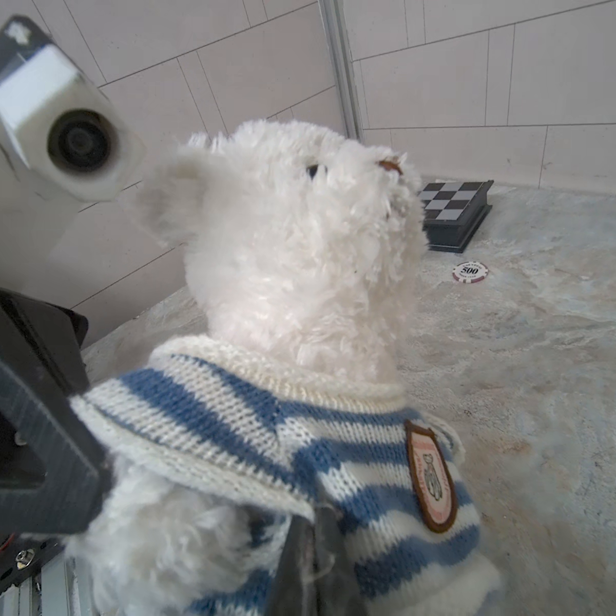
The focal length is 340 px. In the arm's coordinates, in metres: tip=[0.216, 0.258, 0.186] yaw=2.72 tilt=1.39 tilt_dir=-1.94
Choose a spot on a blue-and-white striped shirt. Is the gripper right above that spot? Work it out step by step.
Blue-and-white striped shirt: at (258, 421)
Going straight down, the gripper lands at: (302, 529)
Error right in the image ≈ -0.002 m
Error up in the image ≈ 0.012 m
Image right, in the arm's axes = (cos(yaw), sin(yaw)) = (cos(2.72), sin(2.72)) = (-0.912, 0.409)
Image up, in the arm's axes = (-sin(yaw), cos(yaw)) = (-0.409, -0.912)
Move = error right × image right + error up × image up = -0.002 × (-0.912, 0.409) + 0.012 × (-0.409, -0.912) = (-0.003, -0.012) m
Target = tip + move = (0.216, 0.258) + (-0.003, -0.012) = (0.213, 0.246) m
Length of the move = √((-0.003)² + (-0.012)²) = 0.012 m
Lined up (within 0.02 m)? 0.012 < 0.02, so yes
